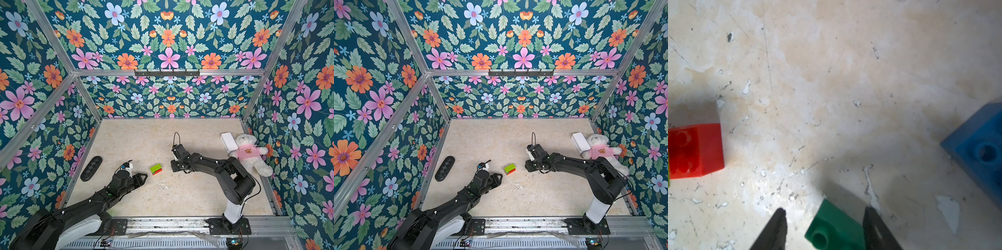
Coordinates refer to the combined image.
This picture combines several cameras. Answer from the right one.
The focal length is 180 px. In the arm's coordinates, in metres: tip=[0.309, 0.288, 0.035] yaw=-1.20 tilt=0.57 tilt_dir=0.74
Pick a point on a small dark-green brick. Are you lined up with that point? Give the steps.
Small dark-green brick: pixel (835, 241)
Where the gripper would land: (823, 212)
Error right in the image ≈ 0.006 m
Error up in the image ≈ -0.011 m
Image right, in the arm's axes = (cos(yaw), sin(yaw)) = (cos(-1.20), sin(-1.20)) = (0.362, -0.932)
Image up, in the arm's axes = (-sin(yaw), cos(yaw)) = (0.932, 0.362)
Move = error right × image right + error up × image up = 0.006 × (0.362, -0.932) + (-0.011) × (0.932, 0.362) = (-0.008, -0.010) m
Goal = tip + move = (0.309, 0.288) + (-0.008, -0.010) = (0.301, 0.278) m
Length of the move = √((-0.008)² + (-0.010)²) = 0.013 m
Lined up (within 0.02 m)? 0.013 < 0.02, so yes
